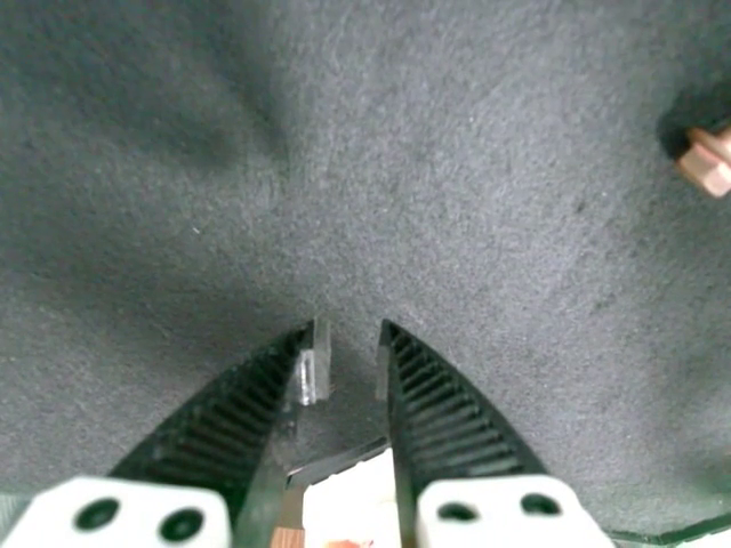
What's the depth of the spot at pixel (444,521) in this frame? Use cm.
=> About 7.6 cm.
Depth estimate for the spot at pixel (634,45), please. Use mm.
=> About 121 mm.
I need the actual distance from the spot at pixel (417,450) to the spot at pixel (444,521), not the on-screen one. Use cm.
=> About 1.6 cm.
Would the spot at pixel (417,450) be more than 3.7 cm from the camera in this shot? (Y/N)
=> Y.
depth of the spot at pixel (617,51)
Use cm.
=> About 12.2 cm.
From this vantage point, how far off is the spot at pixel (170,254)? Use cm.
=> About 15.3 cm.
